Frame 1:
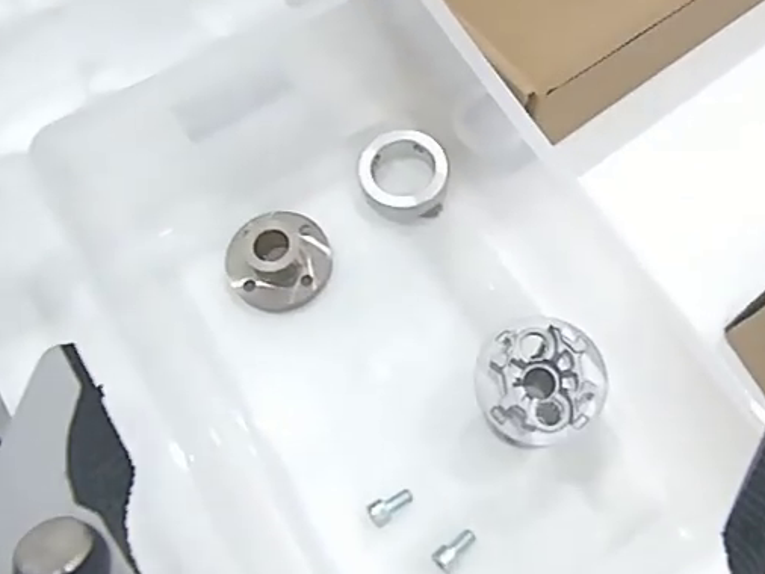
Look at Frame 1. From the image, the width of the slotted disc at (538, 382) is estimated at six centimetres.
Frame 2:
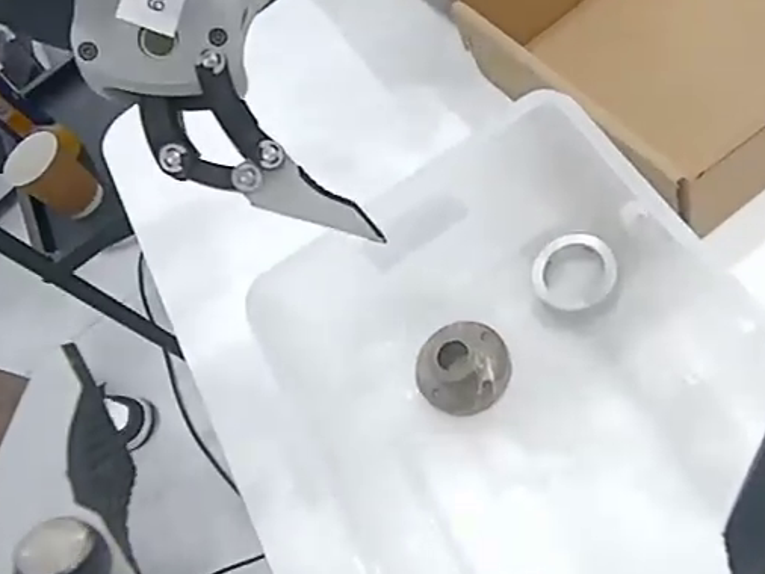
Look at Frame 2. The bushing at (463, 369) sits forty-one centimetres from the camera.
